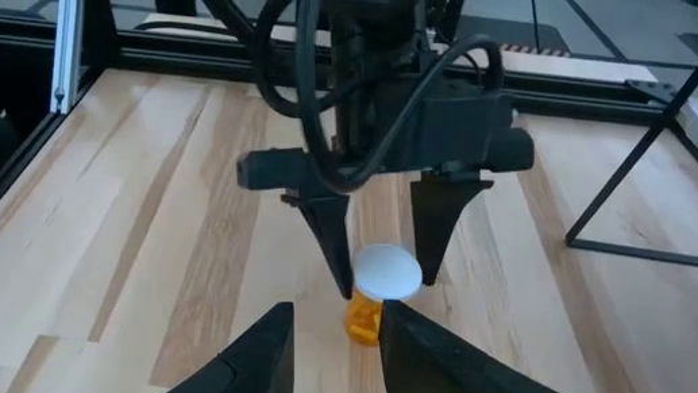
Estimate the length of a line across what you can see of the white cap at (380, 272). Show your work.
Actual size ~ 4.3 cm
Opposite edges: (355, 272), (421, 272)
Apparent size = 421 - 355 = 66 px
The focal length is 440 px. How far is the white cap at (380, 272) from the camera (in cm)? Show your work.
Distance from the camera = focal length * actual size / apparent size = 440 * 4.3 / 66 = 28.7 cm
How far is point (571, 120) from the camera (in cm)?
54.7
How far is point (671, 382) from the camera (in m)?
0.315
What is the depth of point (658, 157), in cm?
50.7
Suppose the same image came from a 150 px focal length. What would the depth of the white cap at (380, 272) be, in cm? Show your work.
Distance from the camera = focal length * actual size / apparent size = 150 * 4.3 / 66 = 9.8 cm
